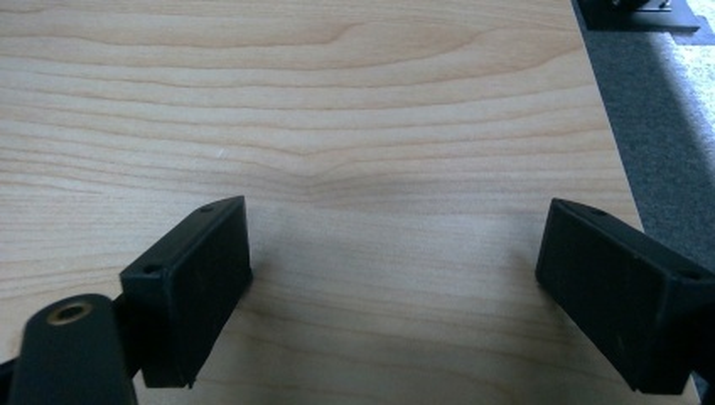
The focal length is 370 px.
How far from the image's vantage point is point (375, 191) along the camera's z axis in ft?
0.387

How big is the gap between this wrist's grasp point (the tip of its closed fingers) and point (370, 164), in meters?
0.022

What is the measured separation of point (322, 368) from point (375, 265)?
1.23 inches

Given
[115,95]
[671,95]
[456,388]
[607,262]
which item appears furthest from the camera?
[671,95]

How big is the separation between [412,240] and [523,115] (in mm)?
64

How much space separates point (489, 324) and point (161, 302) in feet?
0.266

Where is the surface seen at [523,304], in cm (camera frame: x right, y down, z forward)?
(4.7, 2.9, 10.2)

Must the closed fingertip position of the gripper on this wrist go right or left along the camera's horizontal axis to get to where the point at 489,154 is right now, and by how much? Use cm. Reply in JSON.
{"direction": "right", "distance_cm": 3.6}

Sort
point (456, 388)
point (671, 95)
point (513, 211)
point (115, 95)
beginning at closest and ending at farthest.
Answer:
point (456, 388) < point (513, 211) < point (115, 95) < point (671, 95)

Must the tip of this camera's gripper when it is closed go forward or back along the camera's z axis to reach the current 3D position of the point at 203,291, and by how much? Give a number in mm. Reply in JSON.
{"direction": "back", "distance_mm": 41}

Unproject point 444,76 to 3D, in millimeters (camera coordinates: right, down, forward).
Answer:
(33, -48, 139)

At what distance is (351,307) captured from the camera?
0.337 ft

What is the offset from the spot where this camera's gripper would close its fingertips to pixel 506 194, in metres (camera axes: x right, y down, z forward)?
(0.039, -0.009, 0.005)

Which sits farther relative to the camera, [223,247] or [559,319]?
[559,319]

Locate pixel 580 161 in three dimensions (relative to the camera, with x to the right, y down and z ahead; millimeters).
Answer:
(75, -14, 122)

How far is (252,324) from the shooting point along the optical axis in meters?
0.101

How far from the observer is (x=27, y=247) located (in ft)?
0.354

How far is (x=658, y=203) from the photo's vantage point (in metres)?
0.716

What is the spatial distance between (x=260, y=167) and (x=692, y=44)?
49.32 inches

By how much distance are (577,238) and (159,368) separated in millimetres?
88

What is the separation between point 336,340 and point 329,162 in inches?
2.19

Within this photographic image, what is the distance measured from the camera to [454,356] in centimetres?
9.7

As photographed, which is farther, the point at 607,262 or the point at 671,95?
the point at 671,95

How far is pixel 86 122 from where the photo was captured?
129mm

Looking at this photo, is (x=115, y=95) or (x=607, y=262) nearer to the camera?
(x=607, y=262)

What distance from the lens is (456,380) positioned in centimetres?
9.4

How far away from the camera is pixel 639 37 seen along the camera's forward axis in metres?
0.938
